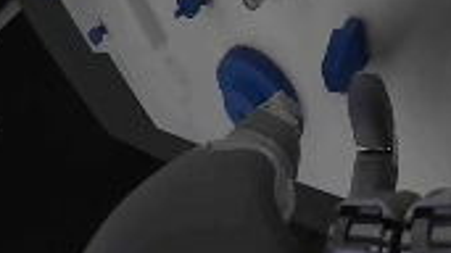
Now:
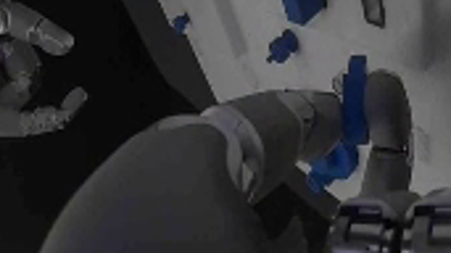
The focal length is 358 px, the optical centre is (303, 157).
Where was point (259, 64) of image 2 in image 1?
[180, 47]
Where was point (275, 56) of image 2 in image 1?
[184, 10]
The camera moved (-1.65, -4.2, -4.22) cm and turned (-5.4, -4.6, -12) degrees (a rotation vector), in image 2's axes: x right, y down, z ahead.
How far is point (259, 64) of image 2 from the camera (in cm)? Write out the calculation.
In image 1: (180, 47)
Lens distortion: too large to triangulate
Depth ≈ 28.9 cm
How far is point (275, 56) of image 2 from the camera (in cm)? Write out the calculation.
In image 1: (184, 10)
Lens distortion: too large to triangulate
Depth ≈ 22.5 cm
